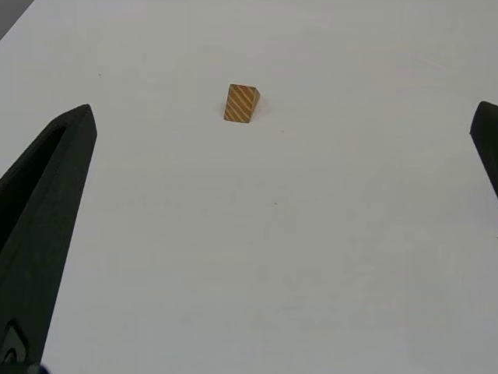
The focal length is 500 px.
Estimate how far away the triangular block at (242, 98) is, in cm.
46.1
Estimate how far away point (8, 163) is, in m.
0.423
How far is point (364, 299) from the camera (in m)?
0.321
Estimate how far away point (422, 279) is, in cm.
33.2
